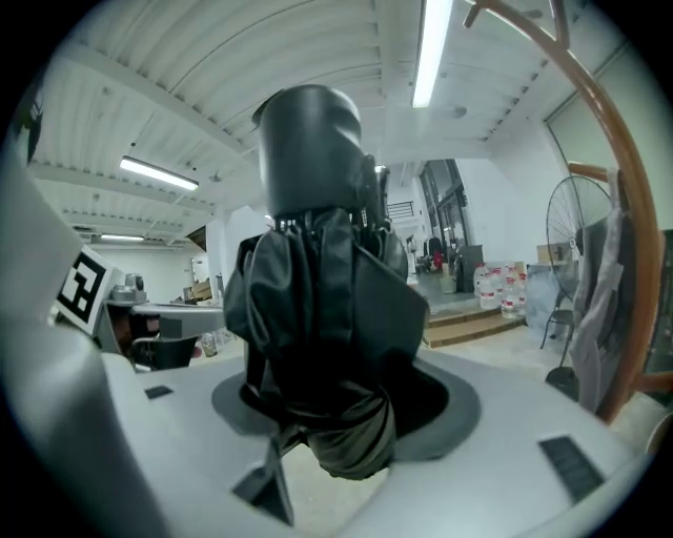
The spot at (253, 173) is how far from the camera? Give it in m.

Somewhere near 2.20 m.

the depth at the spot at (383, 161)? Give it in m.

2.31 m.

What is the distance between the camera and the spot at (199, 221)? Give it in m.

About 2.80 m from the camera.

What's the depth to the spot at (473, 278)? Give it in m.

The depth is 2.30 m.

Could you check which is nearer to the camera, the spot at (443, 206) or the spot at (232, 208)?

The spot at (232, 208) is closer.

